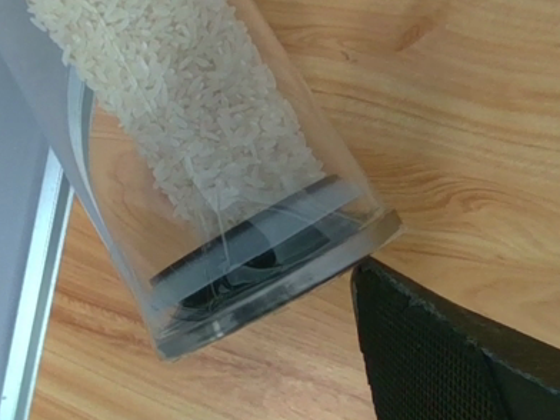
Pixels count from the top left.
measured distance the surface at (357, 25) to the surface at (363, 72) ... 0.013 metres
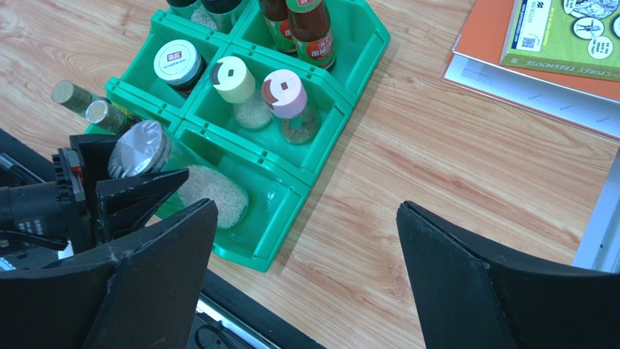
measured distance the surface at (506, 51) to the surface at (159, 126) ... 0.380 metres
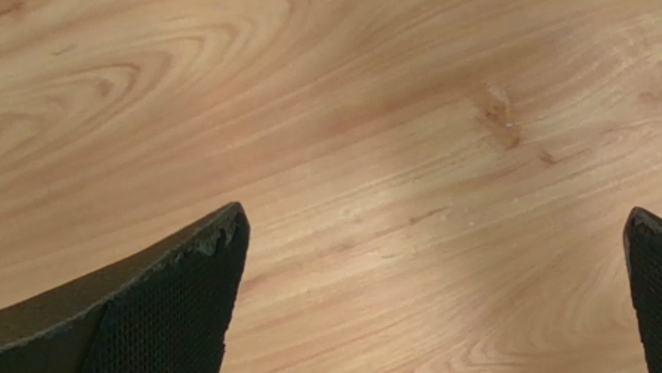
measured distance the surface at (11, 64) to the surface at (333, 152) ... 0.168 metres
